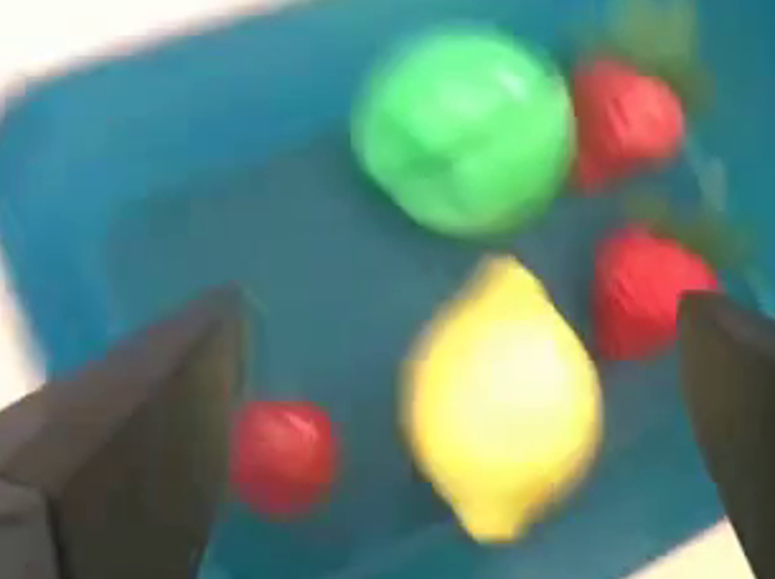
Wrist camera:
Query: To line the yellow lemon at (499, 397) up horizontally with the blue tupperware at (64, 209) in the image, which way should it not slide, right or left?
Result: right
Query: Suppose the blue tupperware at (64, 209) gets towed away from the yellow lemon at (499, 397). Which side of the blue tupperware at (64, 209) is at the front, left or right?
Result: left
